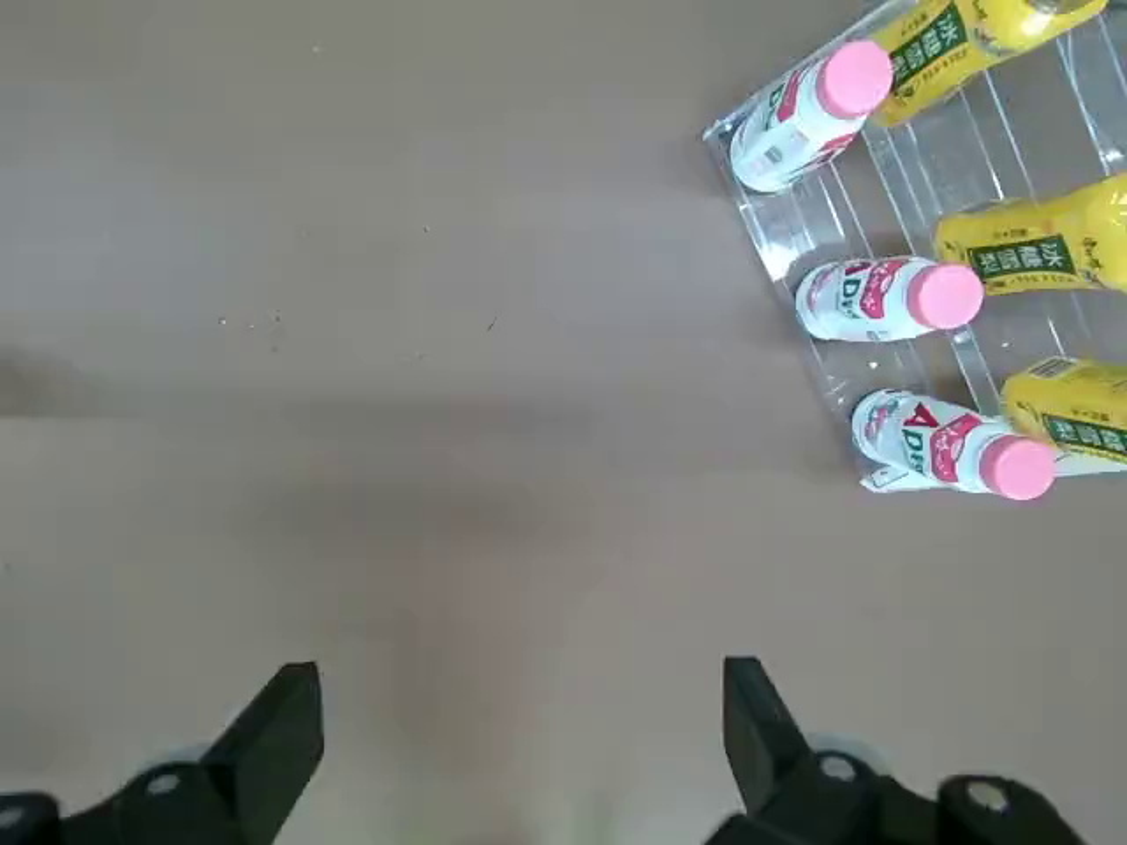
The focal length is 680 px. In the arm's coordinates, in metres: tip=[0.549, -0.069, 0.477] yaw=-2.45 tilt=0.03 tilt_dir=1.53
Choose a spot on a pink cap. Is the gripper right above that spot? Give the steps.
Pink cap: pixel (1015, 465)
Going straight down, the gripper lands at: (568, 414)
Error right in the picture ≈ 0.284 m
Error up in the picture ≈ -0.010 m
Picture right, in the arm's axes = (cos(yaw), sin(yaw)) = (cos(-2.45), sin(-2.45)) = (-0.770, -0.638)
Picture up, in the arm's axes = (-sin(yaw), cos(yaw)) = (0.638, -0.770)
Move = error right × picture right + error up × picture up = 0.284 × (-0.770, -0.638) + (-0.010) × (0.638, -0.770) = (-0.225, -0.173) m
New position = tip + move = (0.549, -0.069) + (-0.225, -0.173) = (0.324, -0.242) m
Distance to move = √((-0.225)² + (-0.173)²) = 0.284 m
Lined up (within 0.02 m)? 0.284 ≥ 0.02, so no
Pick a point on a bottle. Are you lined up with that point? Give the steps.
Bottle: pixel (816, 110)
Going straight down, the gripper lands at: (568, 414)
Error right in the picture ≈ 0.156 m
Error up in the picture ≈ 0.209 m
Picture right, in the arm's axes = (cos(yaw), sin(yaw)) = (cos(-2.45), sin(-2.45)) = (-0.770, -0.638)
Picture up, in the arm's axes = (-sin(yaw), cos(yaw)) = (0.638, -0.770)
Move = error right × picture right + error up × picture up = 0.156 × (-0.770, -0.638) + 0.209 × (0.638, -0.770) = (0.013, -0.260) m
New position = tip + move = (0.549, -0.069) + (0.013, -0.260) = (0.562, -0.329) m
Distance to move = √(0.013² + (-0.260)²) = 0.260 m
Lined up (within 0.02 m)? 0.260 ≥ 0.02, so no
